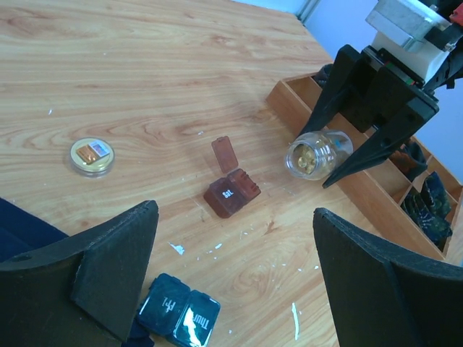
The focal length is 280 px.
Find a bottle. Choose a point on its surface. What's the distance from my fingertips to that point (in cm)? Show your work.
Where the fingertips would meet: at (234, 211), depth ~ 14.9 cm
Bottle: at (317, 152), depth ~ 26.6 cm
Ahead = object depth - fingertip depth = 26.6 - 14.9 = 11.7 cm
Right of the fingertips ~ 7.7 cm
Down from the fingertips ~ -4.1 cm
Distance = sqrt(ahead**2 + right**2 + down**2) = sqrt(11.7**2 + 7.7**2 + (-4.1)**2) = 14.6 cm
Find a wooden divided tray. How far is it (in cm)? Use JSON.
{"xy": [378, 189], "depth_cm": 39.9}
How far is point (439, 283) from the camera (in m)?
0.056
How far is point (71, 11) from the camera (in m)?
0.383
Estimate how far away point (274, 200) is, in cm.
36.0
